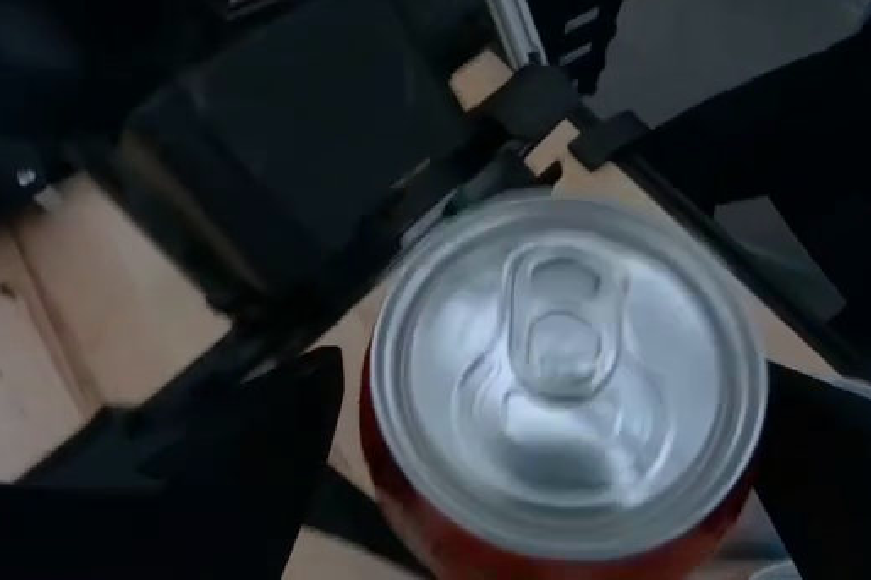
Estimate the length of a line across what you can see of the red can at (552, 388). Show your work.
Physical span ≈ 6.0 cm
Edges: (364, 388), (766, 388)
Span in pixels = 766 - 364 = 402 px
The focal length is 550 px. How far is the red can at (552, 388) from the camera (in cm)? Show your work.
Depth = focal length × physical span / span in pixels = 550 × 6.0 / 402 = 8.2 cm
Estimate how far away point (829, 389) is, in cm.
8.5
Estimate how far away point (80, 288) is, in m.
0.31
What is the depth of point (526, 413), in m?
0.08
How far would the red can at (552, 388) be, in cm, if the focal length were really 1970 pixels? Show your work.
Depth = focal length × physical span / span in pixels = 1970 × 6.0 / 402 = 29.4 cm
